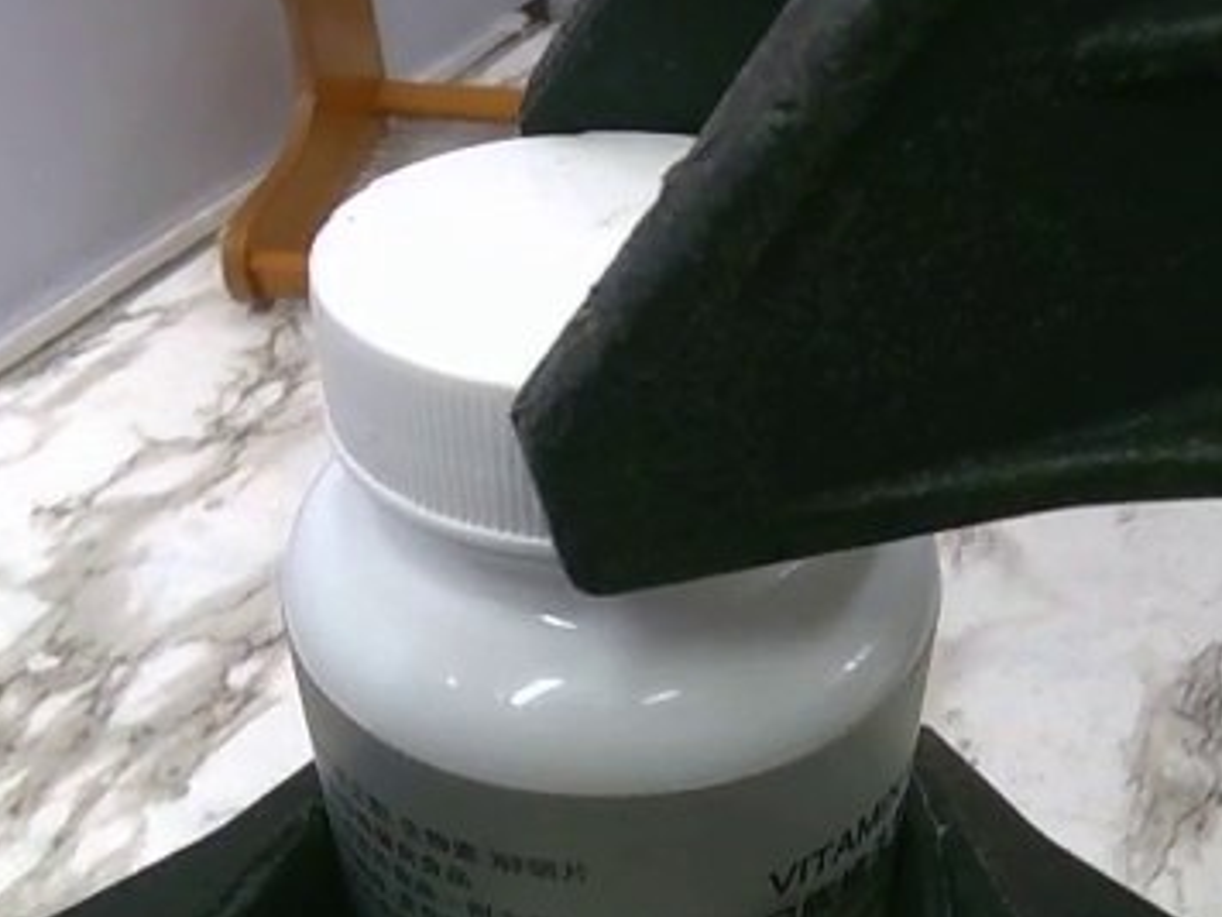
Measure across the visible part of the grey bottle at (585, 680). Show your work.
Actual size ≈ 4.5 cm
Edges: (296, 680), (925, 680)
Size in pixels = 925 − 296 = 629 px
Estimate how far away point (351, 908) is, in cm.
11.9
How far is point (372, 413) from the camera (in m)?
0.081
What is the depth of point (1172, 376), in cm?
7.1
